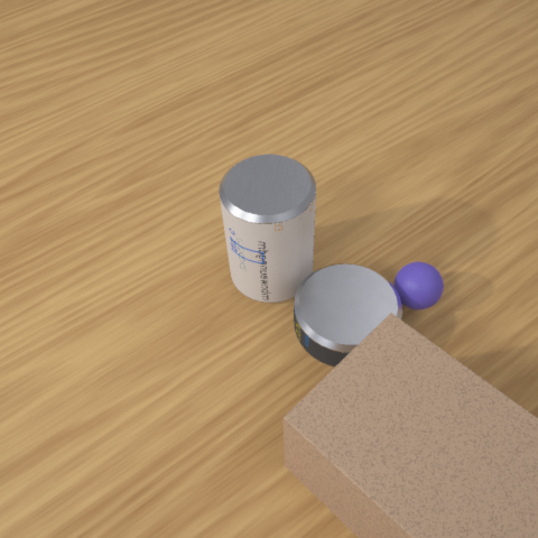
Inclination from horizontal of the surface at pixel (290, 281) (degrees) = 90
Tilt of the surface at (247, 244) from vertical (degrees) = 0
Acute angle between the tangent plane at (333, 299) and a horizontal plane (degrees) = 0
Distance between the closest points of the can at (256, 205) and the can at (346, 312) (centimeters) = 0.5
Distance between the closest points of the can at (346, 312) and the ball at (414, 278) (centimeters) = 0.4
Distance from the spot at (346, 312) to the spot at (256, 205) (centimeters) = 11.1
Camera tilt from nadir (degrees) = 38
